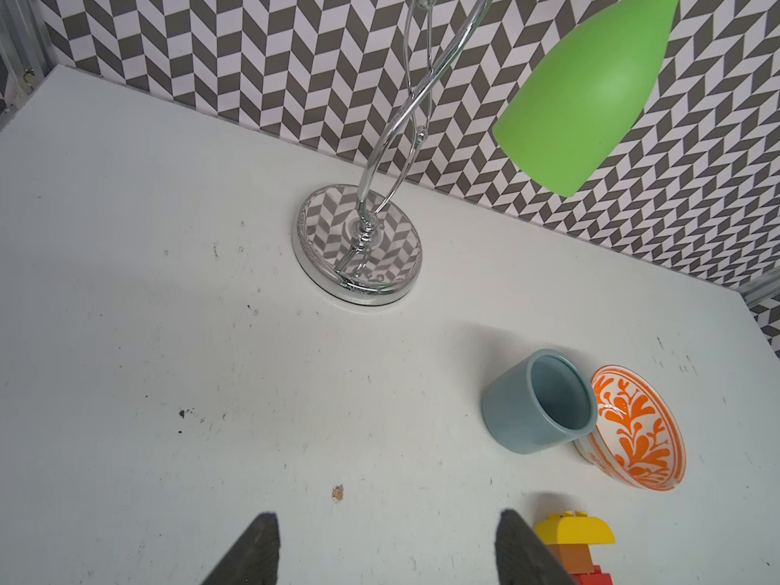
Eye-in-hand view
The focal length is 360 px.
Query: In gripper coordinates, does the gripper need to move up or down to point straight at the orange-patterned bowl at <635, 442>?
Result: Down.
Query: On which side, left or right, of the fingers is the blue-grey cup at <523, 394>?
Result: Right.
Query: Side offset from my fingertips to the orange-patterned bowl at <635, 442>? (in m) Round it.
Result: 0.28 metres right.
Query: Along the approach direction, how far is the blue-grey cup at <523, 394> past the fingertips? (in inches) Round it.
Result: 7 inches.
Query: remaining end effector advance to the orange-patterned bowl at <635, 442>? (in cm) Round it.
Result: 23 centimetres.
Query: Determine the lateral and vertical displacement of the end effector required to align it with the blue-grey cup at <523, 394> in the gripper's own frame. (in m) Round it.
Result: 0.13 metres right, 0.11 metres down.
